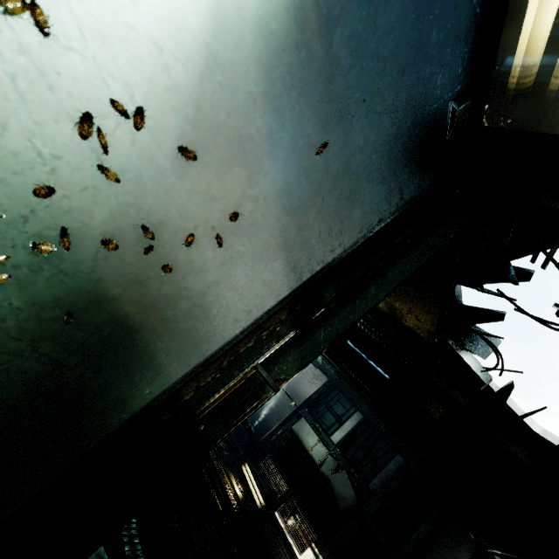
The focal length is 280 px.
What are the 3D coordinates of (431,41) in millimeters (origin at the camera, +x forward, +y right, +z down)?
(774, 422, -659)

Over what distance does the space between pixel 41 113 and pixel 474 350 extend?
357 centimetres

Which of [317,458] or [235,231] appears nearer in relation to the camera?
[235,231]

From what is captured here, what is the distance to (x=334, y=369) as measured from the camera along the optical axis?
357 inches

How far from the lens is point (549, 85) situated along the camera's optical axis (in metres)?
0.84

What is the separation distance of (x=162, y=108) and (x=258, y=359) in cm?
84

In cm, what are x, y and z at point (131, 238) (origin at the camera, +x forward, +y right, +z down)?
(58, -31, -8)

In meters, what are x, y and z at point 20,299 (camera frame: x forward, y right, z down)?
(0.52, -0.48, 0.04)

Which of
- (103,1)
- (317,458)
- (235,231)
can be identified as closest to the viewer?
(103,1)

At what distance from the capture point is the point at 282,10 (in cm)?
53

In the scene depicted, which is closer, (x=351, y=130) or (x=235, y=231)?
(x=235, y=231)

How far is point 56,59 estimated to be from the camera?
401 millimetres

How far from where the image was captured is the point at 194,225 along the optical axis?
2.12 ft

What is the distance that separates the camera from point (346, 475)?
9344mm

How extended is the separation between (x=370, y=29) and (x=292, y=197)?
42 cm

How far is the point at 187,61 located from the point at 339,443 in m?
11.7

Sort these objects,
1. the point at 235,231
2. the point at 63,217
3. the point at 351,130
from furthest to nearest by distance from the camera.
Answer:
the point at 351,130
the point at 235,231
the point at 63,217

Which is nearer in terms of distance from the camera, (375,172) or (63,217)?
(63,217)

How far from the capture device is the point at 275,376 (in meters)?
1.20

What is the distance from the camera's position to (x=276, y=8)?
20.6 inches

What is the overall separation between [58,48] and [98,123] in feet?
0.32

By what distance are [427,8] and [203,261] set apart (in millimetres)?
861

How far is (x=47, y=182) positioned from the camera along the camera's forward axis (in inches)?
18.2
